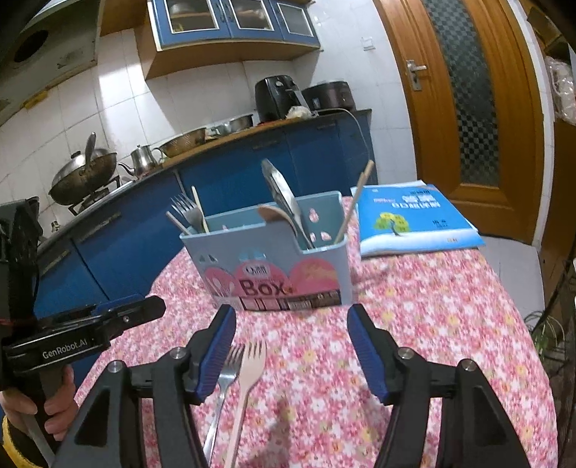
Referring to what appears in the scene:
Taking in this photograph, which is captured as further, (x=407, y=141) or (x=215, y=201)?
(x=407, y=141)

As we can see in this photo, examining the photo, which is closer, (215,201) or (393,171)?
(215,201)

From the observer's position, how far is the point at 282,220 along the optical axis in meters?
0.210

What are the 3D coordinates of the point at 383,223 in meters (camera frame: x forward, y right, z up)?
(0.349, 0.154, 0.019)

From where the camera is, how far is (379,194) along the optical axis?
469 mm

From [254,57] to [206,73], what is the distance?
0.346 meters

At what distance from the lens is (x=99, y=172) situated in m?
0.574

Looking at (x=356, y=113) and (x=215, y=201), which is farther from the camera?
(x=356, y=113)

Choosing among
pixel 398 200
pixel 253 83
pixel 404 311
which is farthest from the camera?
pixel 253 83

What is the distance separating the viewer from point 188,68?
38.16 inches

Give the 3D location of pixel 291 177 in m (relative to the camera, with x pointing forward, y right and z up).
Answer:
(0.961, 0.014, 0.242)

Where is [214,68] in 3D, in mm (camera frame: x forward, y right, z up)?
(1077, -439, 1007)

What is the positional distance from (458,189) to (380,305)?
1266 mm

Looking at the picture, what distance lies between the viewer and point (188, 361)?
0.070 metres

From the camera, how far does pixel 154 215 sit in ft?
1.982

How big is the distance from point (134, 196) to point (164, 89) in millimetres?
793

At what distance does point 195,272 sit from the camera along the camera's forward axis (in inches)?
15.45

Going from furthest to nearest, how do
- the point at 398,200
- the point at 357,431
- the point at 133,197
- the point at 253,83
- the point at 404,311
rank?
the point at 253,83 > the point at 133,197 > the point at 398,200 > the point at 404,311 > the point at 357,431

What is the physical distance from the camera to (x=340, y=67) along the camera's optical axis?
1.244 meters

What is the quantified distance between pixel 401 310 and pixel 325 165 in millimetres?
995

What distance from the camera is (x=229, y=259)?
0.247 meters

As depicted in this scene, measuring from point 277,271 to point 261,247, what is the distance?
31mm

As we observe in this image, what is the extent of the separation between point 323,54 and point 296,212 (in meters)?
1.613
